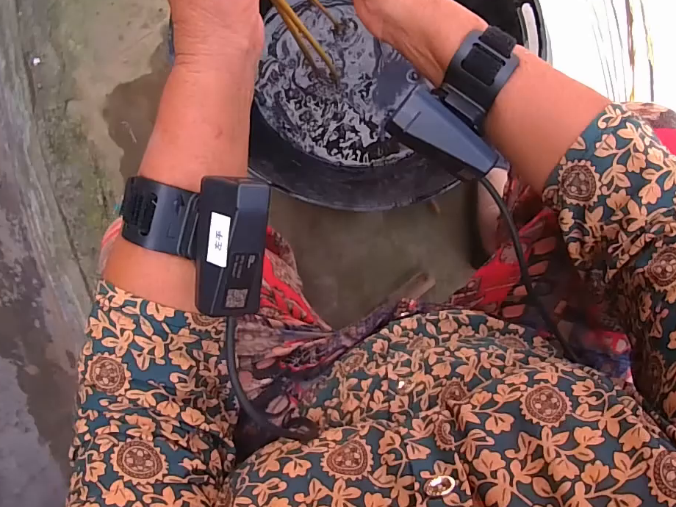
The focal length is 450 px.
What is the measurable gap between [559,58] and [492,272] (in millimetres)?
538

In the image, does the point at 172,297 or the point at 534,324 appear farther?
the point at 534,324

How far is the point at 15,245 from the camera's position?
0.615 metres

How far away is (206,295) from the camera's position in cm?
21.7

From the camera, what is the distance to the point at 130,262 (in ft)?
0.746

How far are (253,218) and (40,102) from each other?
72.5cm

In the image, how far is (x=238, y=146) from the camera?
24.1 cm

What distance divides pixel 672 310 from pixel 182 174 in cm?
26.7

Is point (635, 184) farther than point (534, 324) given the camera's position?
No

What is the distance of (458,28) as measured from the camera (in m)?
0.248

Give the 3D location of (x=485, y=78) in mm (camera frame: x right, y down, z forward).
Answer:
(90, -102, 246)

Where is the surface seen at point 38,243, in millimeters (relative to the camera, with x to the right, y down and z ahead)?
(-528, -4, 677)

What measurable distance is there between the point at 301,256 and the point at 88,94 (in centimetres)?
48.4

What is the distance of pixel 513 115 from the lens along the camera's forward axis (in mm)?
249

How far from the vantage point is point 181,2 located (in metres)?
0.192

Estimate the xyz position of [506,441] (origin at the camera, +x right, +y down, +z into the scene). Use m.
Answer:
(0.087, 0.098, 0.207)

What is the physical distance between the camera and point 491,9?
0.526 metres

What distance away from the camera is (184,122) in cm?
21.2

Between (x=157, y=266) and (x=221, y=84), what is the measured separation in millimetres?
102

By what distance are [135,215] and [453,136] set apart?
19.0 cm
